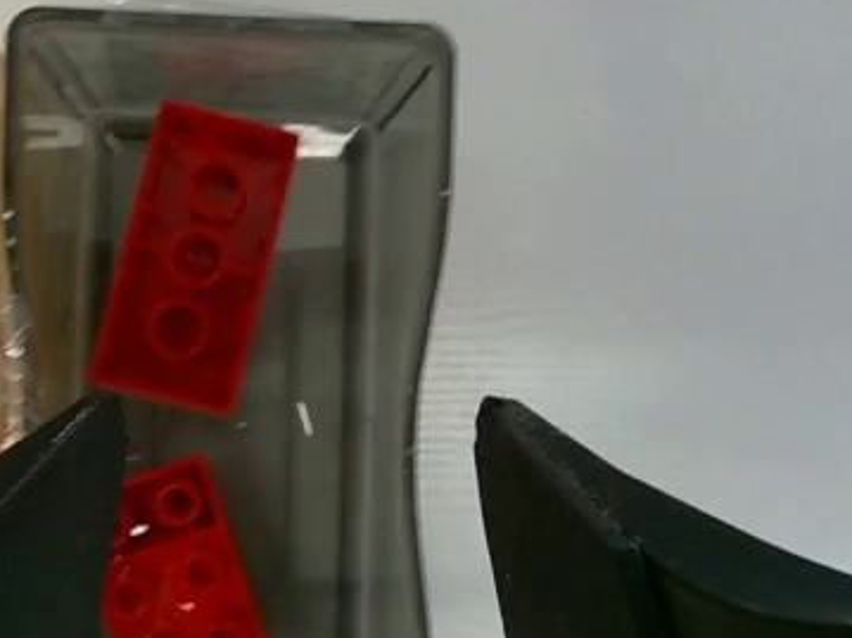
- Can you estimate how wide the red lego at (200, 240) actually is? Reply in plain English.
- It's about 3 cm across.
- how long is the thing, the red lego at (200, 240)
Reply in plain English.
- Roughly 6 cm.
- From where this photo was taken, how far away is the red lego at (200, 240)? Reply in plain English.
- About 20 cm from the camera.
